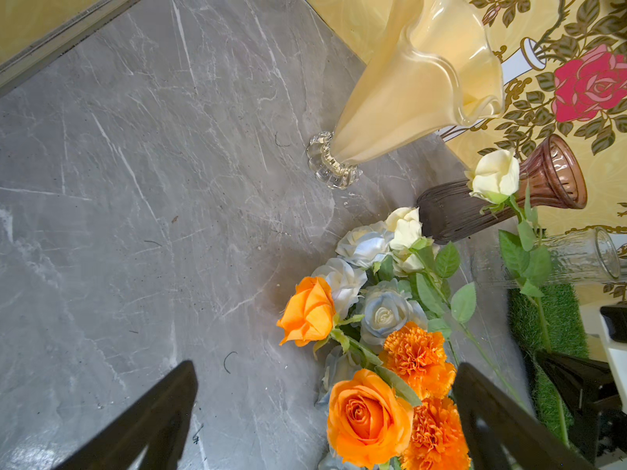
Q: How do the orange rose located at (368, 419) and the point at (524, 451) compare, which is closer to the camera?
[A] the point at (524, 451)
[B] the orange rose located at (368, 419)
A: A
Q: Measure how much further back the point at (388, 203) is relative to the point at (614, 438).
[A] 2.6in
[B] 8.6in
[C] 15.7in
[D] 4.7in
A: B
Q: farther from camera: the point at (432, 59) or the point at (129, 81)?
[A] the point at (129, 81)
[B] the point at (432, 59)
A: A
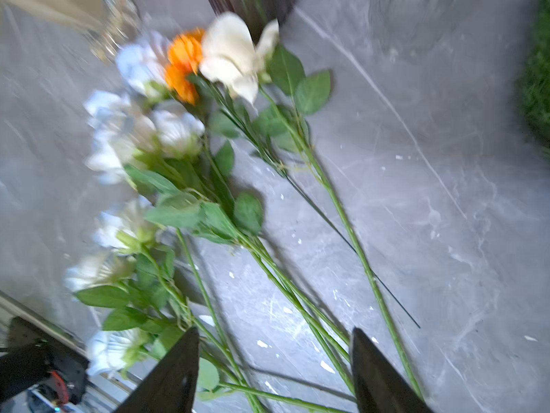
Q: How do the point at (76, 148) and the pale blooms located at (112, 143) compare, which is closer to the camera?
[A] the point at (76, 148)
[B] the pale blooms located at (112, 143)
A: B
Q: farther from camera: the point at (2, 269) or the point at (444, 377)?
[A] the point at (444, 377)
[B] the point at (2, 269)
A: B
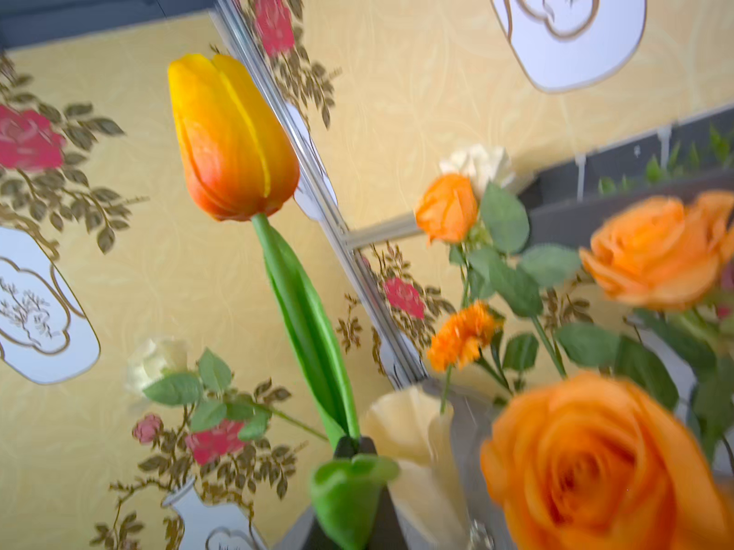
Q: How do the point at (553, 233) and the point at (276, 519) compare, which is closer to the camera?
[A] the point at (276, 519)
[B] the point at (553, 233)
A: B
Q: farther from camera: the point at (636, 250) or the point at (236, 348)?
[A] the point at (236, 348)
[B] the point at (636, 250)
A: A
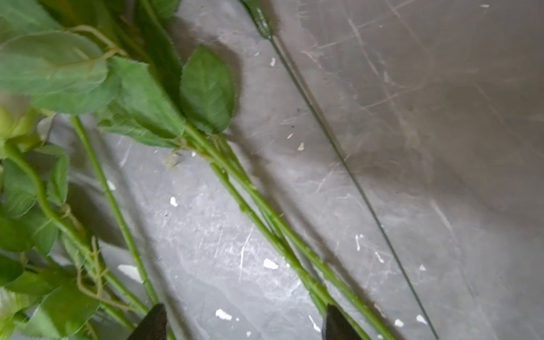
Q: How do the point at (97, 66) and the point at (487, 33) compare, which is closer to the camera?
[A] the point at (97, 66)
[B] the point at (487, 33)
A: A
